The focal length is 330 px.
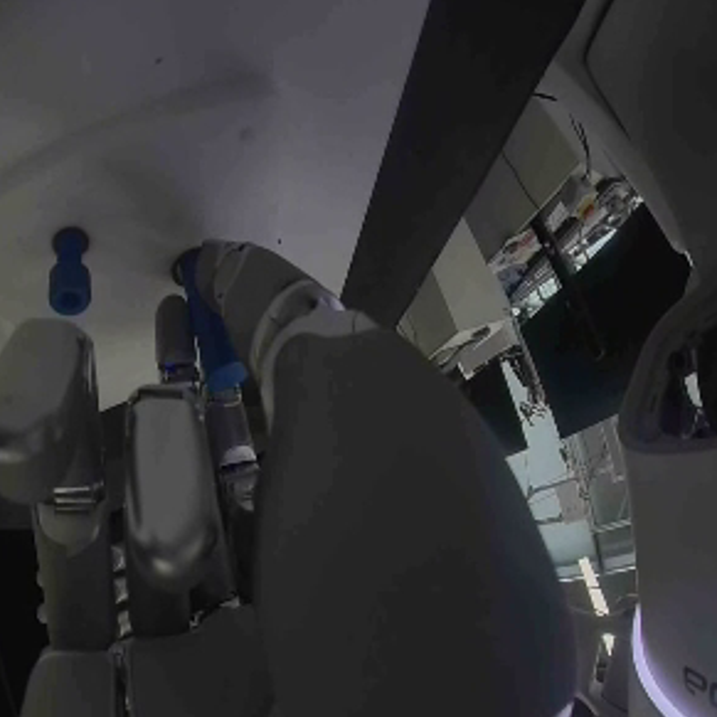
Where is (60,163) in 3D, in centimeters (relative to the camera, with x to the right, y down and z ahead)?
(-7.5, -4.5, 6.0)

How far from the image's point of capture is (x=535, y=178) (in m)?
0.826

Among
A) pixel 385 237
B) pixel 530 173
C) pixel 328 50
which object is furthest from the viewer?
pixel 530 173

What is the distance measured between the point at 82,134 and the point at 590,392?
1.147 meters

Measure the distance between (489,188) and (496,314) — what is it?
68.5cm

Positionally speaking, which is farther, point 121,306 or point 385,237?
point 385,237

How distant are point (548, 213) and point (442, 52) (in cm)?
98.3

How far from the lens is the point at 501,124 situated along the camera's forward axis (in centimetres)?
15.1

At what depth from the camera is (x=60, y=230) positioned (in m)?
0.073

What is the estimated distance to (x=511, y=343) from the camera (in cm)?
256.2

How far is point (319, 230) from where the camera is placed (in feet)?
0.506

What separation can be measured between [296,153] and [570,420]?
1.120 m

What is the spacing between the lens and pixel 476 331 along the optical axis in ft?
4.868

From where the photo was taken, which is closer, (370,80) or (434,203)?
(370,80)

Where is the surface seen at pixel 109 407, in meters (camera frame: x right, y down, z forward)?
(-0.167, 0.024, 0.181)

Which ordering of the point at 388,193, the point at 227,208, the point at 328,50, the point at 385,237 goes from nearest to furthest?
the point at 328,50 → the point at 227,208 → the point at 388,193 → the point at 385,237

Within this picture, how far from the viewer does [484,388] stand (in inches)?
59.25

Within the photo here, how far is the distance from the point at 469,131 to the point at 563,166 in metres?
0.838

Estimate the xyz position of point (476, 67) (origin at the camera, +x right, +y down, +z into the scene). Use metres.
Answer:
(0.051, -0.094, 0.115)

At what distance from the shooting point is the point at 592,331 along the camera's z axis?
854 mm

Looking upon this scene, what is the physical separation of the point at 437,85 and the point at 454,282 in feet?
4.500

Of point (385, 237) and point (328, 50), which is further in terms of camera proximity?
point (385, 237)

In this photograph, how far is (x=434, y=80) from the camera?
113 millimetres
